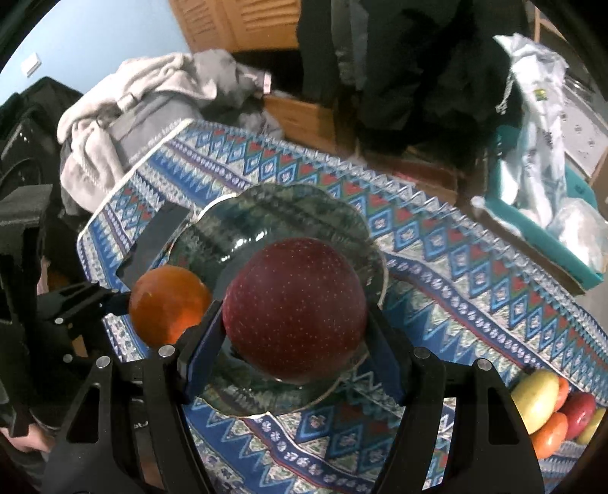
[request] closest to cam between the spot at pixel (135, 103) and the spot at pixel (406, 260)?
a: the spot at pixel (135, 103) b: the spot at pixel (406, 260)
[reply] b
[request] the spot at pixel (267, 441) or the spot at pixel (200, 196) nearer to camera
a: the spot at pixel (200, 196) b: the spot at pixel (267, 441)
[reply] b
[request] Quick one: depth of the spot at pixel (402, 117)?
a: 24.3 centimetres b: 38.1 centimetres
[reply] b
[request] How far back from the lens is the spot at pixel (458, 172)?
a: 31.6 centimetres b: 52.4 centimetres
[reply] b
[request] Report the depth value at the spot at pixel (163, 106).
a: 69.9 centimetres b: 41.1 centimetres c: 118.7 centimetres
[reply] b
